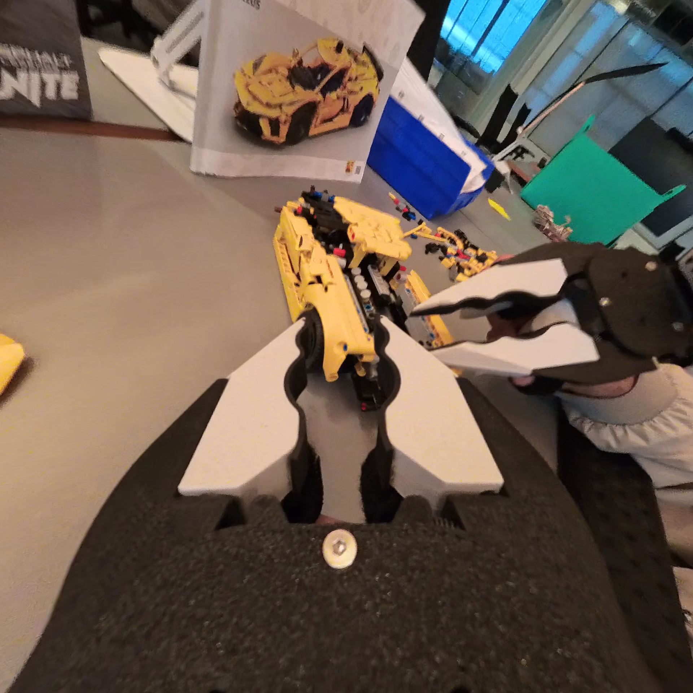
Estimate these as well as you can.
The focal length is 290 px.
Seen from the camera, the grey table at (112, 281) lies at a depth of 17.9 cm.
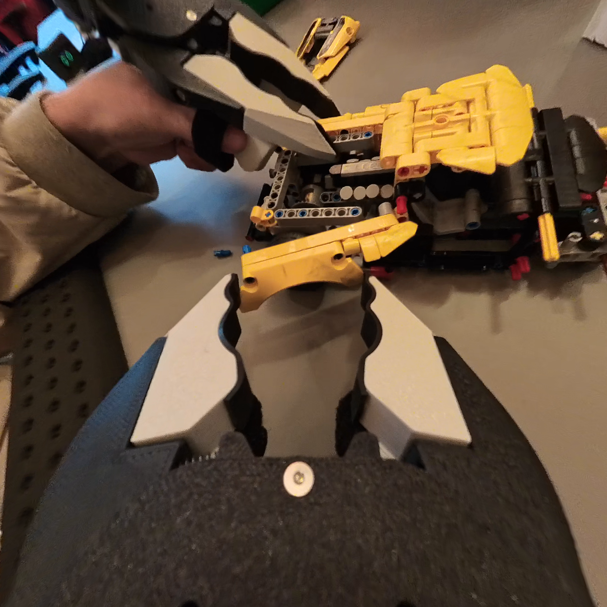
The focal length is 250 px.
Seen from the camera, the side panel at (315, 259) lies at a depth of 13.2 cm.
